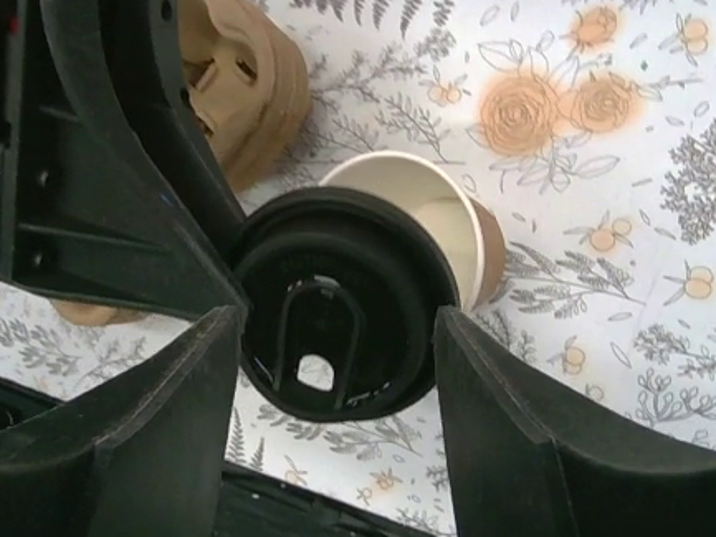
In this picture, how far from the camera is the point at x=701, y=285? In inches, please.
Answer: ~12.0 inches.
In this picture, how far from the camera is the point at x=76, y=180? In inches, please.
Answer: ~8.2 inches.
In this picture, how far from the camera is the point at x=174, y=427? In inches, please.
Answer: ~3.7 inches.
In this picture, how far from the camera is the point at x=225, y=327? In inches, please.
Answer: ~5.3 inches.
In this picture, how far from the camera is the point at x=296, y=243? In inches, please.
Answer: ~8.1 inches.
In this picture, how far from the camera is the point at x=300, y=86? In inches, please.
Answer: ~13.5 inches.
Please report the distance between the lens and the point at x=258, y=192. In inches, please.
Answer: ~16.4 inches.
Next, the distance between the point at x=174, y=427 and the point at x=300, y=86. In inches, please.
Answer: ~10.8 inches.
